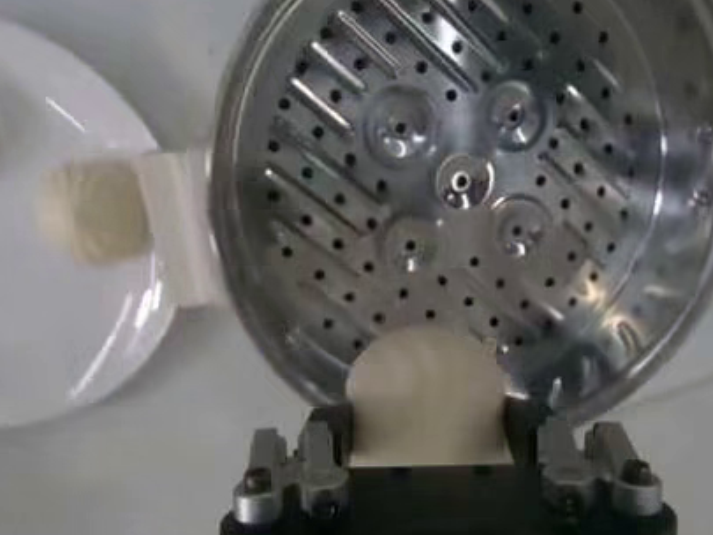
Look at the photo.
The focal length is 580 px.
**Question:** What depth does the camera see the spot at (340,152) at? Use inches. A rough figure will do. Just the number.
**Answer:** 14

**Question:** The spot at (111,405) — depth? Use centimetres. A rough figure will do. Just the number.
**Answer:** 54

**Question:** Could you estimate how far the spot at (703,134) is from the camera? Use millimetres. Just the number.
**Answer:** 333

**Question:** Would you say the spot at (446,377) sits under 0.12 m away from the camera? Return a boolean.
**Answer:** false

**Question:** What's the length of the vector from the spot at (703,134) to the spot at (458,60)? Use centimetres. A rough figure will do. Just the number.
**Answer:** 15

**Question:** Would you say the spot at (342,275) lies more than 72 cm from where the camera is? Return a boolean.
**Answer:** false

